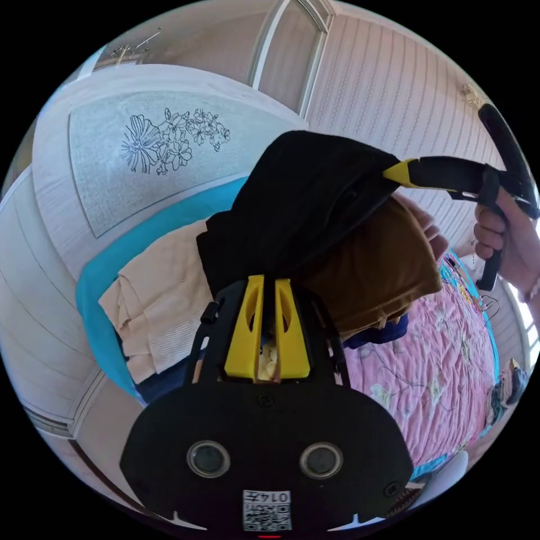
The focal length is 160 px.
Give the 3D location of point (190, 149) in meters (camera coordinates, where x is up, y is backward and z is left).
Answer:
(0.441, -0.409, 0.290)

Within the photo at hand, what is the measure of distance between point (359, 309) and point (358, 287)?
0.084 feet

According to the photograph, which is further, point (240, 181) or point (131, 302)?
point (240, 181)

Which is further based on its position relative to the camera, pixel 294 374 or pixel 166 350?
pixel 166 350

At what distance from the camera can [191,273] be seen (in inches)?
10.70

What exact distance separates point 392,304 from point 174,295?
317 millimetres

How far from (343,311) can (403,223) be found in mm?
134

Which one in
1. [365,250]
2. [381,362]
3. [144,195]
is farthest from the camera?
[144,195]

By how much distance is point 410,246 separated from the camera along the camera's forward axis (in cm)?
14.2

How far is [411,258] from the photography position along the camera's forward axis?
0.140 m

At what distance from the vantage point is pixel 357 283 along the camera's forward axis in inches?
6.80

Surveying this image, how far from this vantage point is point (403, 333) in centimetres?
24.5

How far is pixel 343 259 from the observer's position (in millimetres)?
187

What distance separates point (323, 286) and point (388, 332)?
18.9 centimetres

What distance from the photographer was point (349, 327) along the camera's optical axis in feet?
0.560

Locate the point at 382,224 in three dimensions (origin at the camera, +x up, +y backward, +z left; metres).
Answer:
(0.064, -0.164, -0.137)

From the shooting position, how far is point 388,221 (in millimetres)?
160

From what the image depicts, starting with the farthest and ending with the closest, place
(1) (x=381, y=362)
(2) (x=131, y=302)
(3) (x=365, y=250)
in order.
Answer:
(1) (x=381, y=362), (2) (x=131, y=302), (3) (x=365, y=250)

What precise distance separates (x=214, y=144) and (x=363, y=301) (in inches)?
28.22

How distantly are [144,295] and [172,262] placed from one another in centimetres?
8.4

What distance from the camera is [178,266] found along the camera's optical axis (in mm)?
275

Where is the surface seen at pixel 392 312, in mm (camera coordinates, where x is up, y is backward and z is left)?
(-41, -144, -134)
